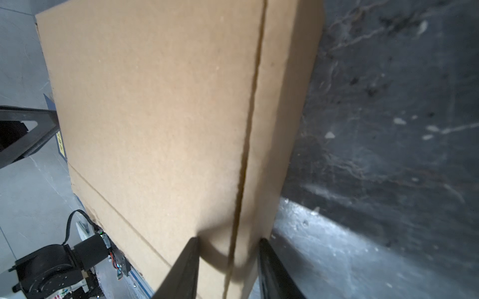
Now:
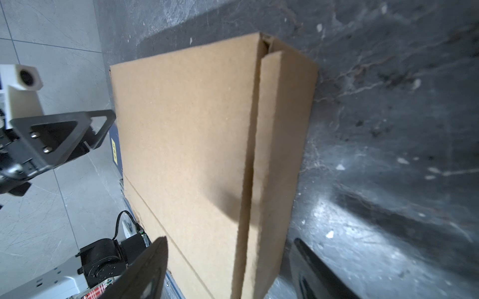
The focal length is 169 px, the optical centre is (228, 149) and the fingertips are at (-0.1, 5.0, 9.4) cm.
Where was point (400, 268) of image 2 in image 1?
[388, 238]
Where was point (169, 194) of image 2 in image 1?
[135, 183]
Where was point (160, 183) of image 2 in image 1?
[121, 170]
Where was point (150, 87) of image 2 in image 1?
[97, 37]
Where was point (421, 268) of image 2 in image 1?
[410, 235]
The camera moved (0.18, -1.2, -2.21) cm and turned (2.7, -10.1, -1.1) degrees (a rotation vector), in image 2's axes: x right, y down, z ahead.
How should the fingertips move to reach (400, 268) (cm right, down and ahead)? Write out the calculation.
Match in image 1: (388, 238)
Lens distortion: small
Corrected for the turn = (388, 238) rotated by (-2.7, 10.1, 1.1) degrees = (461, 274)
Shift in x = 461 - 400 = 61 px
Pixels from centre = 461 - 228 = 233 px
Depth = (focal length × move right - pixels from centre × move ahead) / shift = (169 × 0.18 - 233 × (-2.21)) / 61 = (30.42 - (-514.93)) / 61 = 545.35 / 61 = 8.9 cm
Right of the camera ≈ 9.2 cm
Down from the camera ≈ 5.9 cm
Offset = (right, down, depth) - fingertips = (9.2, 5.9, 8.9) - (-0.1, 5.0, 9.4) = (9.3, 0.9, -0.5) cm
Would the fingertips close on that exact spot? no
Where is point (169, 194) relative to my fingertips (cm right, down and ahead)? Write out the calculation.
Match in image 1: (135, 183)
Lens distortion: small
Corrected for the turn = (135, 183) rotated by (-2.7, 10.1, 1.1) degrees = (169, 187)
Shift in y = 187 - 194 = -7 px, too small to triangulate
Depth ≈ 15.8 cm
Right of the camera ≈ -5.5 cm
Down from the camera ≈ 3.9 cm
Offset = (right, down, depth) - fingertips = (-5.5, 3.9, 15.8) - (-0.1, 5.0, 9.4) = (-5.4, -1.1, 6.4) cm
Would the fingertips close on that exact spot? no
